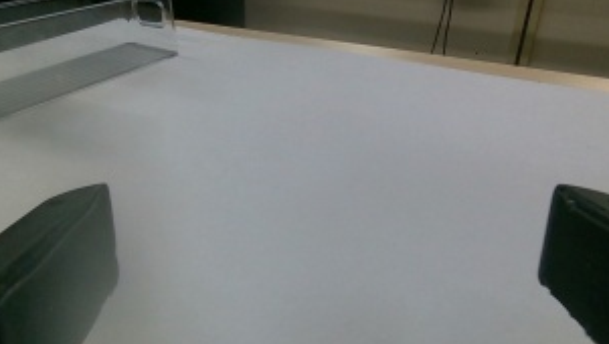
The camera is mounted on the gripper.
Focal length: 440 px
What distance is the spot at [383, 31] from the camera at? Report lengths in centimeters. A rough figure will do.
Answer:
162
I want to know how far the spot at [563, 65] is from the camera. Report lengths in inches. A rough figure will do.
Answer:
56
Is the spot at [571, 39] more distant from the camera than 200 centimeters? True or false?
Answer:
False.
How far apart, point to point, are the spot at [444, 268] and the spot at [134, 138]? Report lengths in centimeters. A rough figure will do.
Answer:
24
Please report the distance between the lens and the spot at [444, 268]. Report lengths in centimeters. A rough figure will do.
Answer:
21
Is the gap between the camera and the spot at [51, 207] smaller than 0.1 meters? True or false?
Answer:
True.
